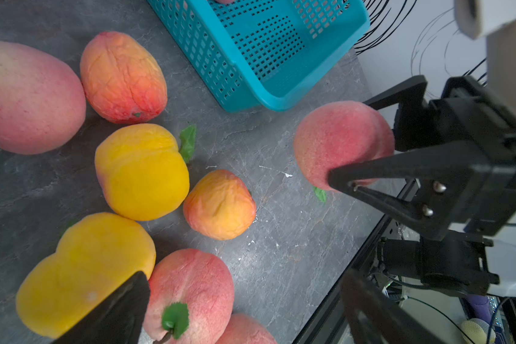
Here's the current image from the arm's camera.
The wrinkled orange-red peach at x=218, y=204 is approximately 6.6 centimeters in width.
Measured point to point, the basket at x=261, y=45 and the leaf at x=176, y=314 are 36.7 centimeters apart.
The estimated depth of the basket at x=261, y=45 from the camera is 35.3 centimeters.
